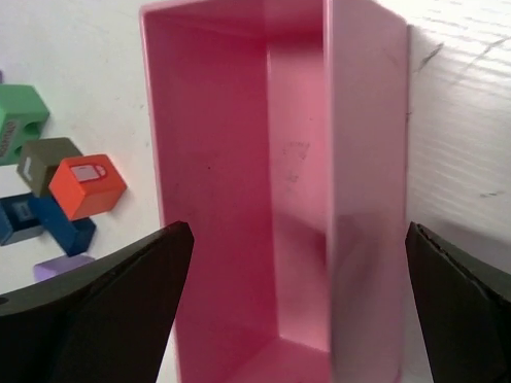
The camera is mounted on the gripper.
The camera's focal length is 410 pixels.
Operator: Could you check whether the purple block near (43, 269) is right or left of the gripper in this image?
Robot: Left
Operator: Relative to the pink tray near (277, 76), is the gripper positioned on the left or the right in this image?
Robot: Right
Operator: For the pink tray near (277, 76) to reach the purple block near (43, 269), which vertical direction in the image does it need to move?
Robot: Down
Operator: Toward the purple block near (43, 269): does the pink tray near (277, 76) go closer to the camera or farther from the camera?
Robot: Farther
